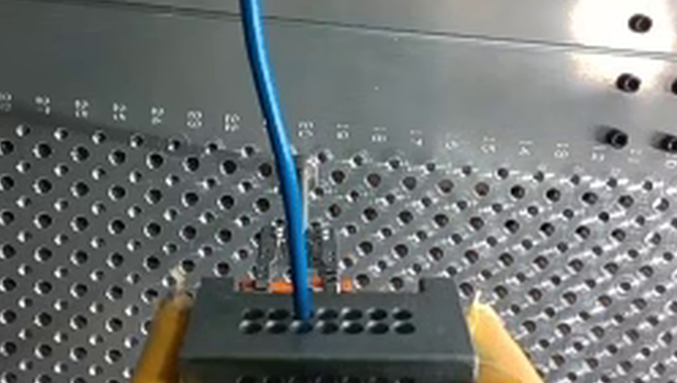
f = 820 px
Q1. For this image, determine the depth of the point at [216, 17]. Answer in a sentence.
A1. From where the picture was taken, the point at [216, 17] is about 424 mm away.

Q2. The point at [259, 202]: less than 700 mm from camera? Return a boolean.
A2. True

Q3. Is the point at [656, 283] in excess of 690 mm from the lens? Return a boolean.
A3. False

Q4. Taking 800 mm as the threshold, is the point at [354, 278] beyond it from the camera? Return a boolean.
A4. False

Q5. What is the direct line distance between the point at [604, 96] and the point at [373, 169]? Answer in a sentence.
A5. The Euclidean distance from the point at [604, 96] to the point at [373, 169] measures 128 mm.

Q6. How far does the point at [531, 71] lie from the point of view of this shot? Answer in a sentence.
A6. The distance from the camera to the point at [531, 71] comes out to 437 mm.

